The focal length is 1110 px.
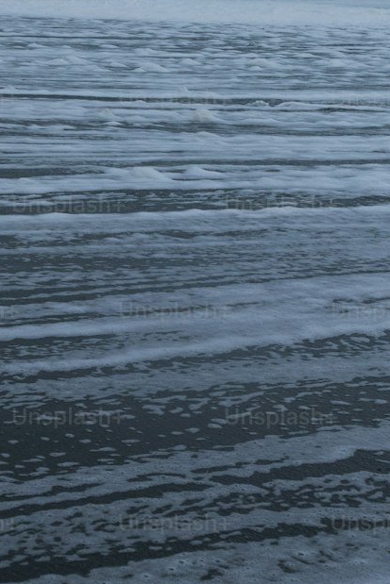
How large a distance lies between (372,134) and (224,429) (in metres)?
4.12

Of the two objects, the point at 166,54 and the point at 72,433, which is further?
the point at 166,54

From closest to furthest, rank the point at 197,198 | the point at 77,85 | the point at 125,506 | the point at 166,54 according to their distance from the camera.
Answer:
1. the point at 125,506
2. the point at 197,198
3. the point at 77,85
4. the point at 166,54

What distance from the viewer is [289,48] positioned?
401 inches

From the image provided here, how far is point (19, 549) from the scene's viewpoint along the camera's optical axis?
1.85 metres

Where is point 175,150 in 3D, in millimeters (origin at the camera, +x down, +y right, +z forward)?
(-684, -99, 5416)

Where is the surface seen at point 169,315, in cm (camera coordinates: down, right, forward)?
(7, -7, 312)

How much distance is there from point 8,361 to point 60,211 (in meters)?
1.58

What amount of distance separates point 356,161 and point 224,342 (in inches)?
107

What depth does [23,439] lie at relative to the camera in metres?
2.27

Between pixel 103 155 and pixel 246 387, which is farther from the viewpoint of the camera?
pixel 103 155

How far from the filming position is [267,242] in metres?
3.96

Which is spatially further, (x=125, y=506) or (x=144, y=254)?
(x=144, y=254)

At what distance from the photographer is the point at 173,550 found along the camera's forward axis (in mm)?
1897

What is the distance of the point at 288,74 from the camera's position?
849 cm

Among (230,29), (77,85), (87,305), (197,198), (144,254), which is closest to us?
(87,305)

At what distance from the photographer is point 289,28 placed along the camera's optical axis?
39.6ft

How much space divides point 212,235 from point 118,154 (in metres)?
1.38

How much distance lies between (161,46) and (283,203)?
208 inches

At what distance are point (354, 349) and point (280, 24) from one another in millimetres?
10060

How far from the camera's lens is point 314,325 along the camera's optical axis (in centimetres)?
313

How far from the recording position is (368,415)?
2543mm

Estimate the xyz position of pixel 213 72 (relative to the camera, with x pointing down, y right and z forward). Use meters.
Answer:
(-1.60, 0.13, 8.22)
